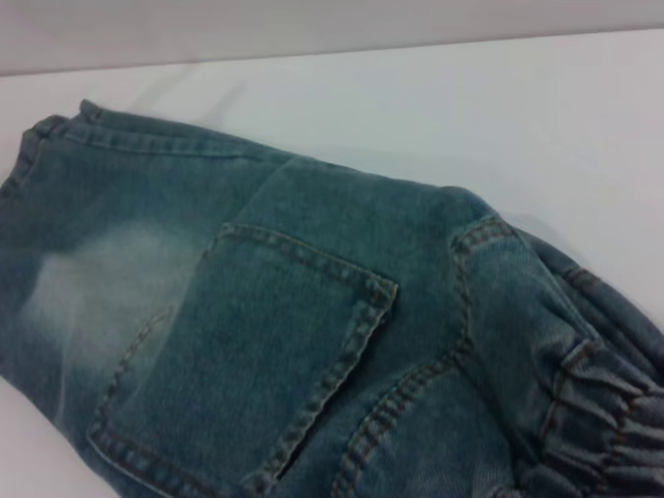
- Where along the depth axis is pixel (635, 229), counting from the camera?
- Roughly 25.8 centimetres
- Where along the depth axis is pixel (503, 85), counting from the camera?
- Roughly 33.0 centimetres
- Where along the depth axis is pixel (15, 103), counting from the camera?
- Roughly 56.1 centimetres
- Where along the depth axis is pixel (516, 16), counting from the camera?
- Roughly 33.9 centimetres
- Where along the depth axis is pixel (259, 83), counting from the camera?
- Roughly 42.2 centimetres
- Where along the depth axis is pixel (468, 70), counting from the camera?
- Roughly 34.7 centimetres
